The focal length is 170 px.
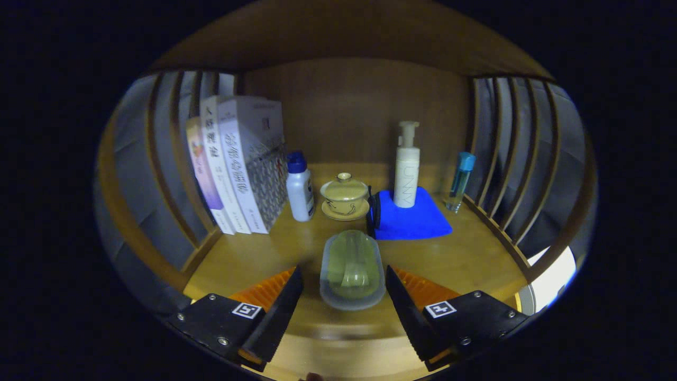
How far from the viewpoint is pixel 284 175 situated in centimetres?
35.5

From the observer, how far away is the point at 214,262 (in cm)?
20.2

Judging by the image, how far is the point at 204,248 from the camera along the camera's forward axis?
211 millimetres

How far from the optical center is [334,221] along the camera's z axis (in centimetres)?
30.5

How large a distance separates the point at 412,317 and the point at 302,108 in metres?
0.390

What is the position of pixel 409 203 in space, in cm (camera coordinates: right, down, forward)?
(12.6, 1.3, 31.1)

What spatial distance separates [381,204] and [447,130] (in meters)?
0.248

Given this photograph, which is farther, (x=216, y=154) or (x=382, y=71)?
(x=382, y=71)

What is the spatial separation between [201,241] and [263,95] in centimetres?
35.1

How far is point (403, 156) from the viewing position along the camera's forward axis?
275mm

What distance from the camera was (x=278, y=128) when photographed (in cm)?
30.3

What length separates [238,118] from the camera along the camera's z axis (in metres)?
0.171

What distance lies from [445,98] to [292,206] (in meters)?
0.408

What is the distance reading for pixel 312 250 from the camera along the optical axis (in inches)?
9.64

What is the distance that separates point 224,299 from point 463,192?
0.401m

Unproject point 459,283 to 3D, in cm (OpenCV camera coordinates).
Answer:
(15.5, 13.1, 16.4)

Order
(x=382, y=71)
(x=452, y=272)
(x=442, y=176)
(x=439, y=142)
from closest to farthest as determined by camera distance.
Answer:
(x=452, y=272) → (x=382, y=71) → (x=439, y=142) → (x=442, y=176)

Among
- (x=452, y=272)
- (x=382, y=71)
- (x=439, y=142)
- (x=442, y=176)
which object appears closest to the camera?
(x=452, y=272)

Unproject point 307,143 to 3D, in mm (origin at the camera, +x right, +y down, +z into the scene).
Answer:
(-76, -131, 347)

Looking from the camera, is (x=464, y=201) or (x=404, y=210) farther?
(x=464, y=201)

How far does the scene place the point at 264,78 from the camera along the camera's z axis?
258 mm

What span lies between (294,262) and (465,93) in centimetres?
51.9

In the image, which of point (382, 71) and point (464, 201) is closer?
point (382, 71)
